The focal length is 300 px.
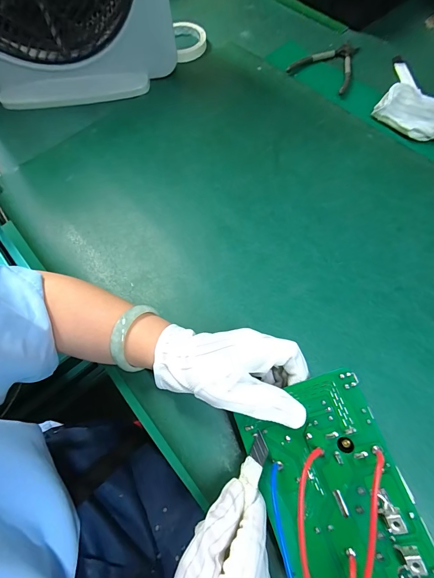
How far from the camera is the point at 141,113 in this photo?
1.660 feet

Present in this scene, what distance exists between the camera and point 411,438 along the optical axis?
306mm

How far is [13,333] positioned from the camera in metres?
0.259

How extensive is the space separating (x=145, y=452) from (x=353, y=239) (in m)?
0.416

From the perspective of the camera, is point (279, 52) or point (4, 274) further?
point (279, 52)

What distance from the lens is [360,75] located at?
0.519 m

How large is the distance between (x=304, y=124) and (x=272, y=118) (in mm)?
53

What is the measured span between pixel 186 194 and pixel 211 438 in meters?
0.320

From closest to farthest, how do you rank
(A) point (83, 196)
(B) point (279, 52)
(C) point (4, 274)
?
(C) point (4, 274) < (A) point (83, 196) < (B) point (279, 52)

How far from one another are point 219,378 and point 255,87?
0.505 meters

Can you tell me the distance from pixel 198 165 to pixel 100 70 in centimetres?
25.1

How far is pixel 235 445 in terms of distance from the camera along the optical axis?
0.308m

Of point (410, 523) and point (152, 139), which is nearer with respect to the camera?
point (410, 523)

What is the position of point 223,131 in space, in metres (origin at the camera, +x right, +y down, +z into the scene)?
(0.010, -0.252, 0.482)

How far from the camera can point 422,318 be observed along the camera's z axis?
1.161ft

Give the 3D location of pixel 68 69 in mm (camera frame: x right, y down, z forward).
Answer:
(-248, -365, 503)

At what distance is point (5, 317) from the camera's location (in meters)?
0.259

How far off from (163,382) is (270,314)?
0.150m

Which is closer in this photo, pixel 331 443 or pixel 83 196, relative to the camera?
pixel 331 443

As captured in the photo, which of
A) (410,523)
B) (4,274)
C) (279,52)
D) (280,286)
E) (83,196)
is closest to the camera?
(410,523)

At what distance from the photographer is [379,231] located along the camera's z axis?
0.409 metres

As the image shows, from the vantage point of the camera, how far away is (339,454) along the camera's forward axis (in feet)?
0.773

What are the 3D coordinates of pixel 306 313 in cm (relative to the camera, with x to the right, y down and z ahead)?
(10.8, 3.0, 36.3)
